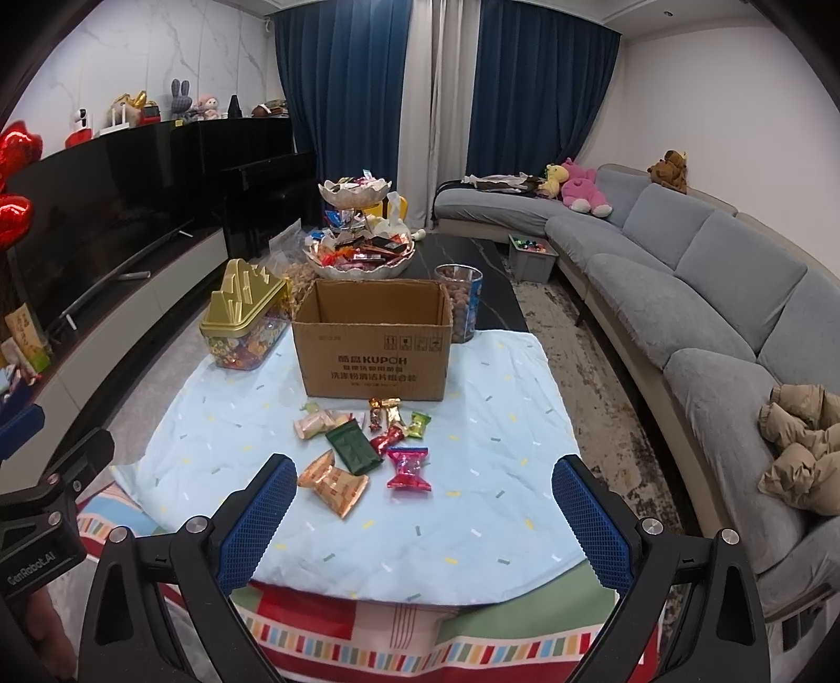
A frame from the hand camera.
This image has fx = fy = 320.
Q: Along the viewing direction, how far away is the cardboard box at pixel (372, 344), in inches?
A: About 18 in.
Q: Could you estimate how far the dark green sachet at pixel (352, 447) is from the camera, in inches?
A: About 17 in.
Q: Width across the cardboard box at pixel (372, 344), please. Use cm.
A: About 23 cm.
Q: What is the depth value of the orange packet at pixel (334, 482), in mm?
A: About 372 mm.
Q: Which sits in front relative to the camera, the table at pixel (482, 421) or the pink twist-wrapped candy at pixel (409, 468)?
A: The pink twist-wrapped candy.
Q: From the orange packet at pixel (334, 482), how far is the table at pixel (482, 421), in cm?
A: About 25 cm.
